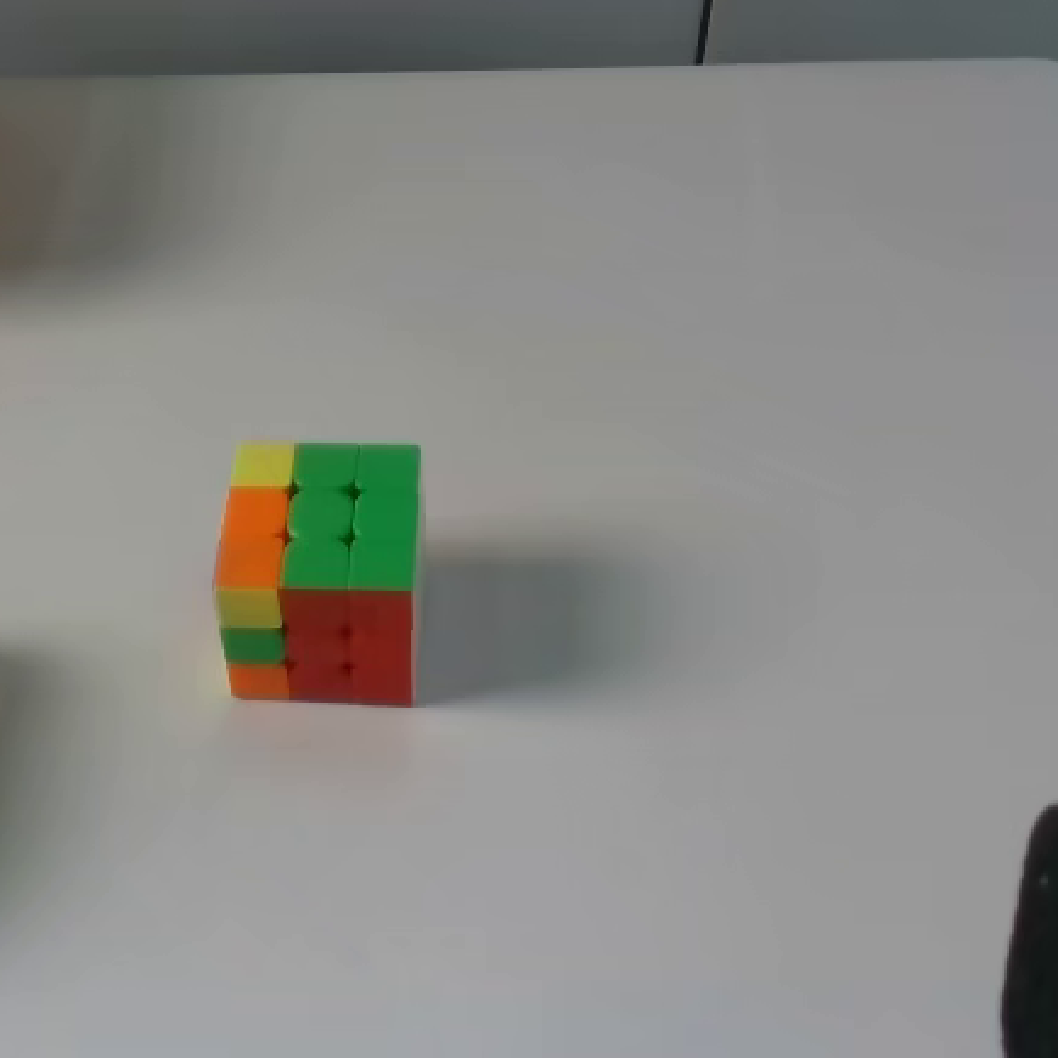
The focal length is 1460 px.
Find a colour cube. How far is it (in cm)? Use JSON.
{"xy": [319, 594], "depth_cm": 39.2}
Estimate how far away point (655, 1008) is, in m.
0.375
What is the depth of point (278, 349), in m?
0.541
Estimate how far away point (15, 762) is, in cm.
43.0
